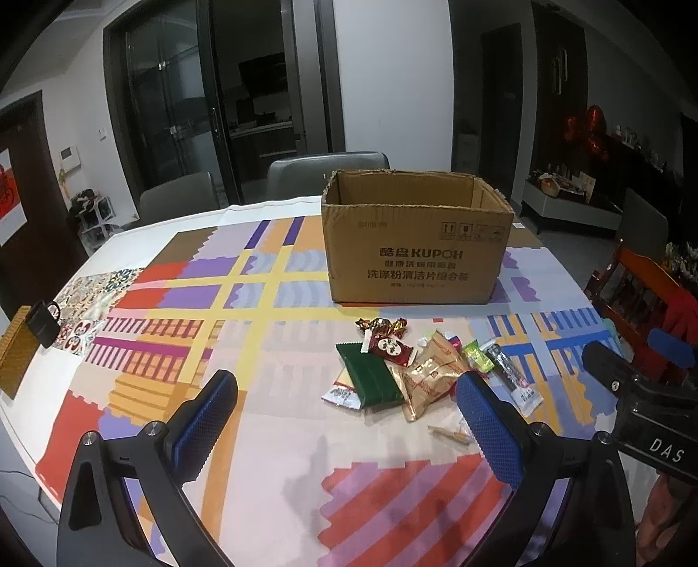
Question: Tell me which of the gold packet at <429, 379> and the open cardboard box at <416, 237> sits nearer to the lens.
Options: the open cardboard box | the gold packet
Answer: the gold packet

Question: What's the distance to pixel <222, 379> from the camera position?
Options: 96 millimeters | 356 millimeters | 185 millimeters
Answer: 96 millimeters

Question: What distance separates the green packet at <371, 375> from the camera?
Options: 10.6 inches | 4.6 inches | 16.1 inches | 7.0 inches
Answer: 10.6 inches

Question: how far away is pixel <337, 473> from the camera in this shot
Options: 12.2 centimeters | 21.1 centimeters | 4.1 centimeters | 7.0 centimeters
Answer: 21.1 centimeters

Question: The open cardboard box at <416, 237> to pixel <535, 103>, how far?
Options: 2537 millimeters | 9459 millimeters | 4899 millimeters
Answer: 2537 millimeters

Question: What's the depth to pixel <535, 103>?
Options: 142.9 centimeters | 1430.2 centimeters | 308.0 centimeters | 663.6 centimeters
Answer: 142.9 centimeters

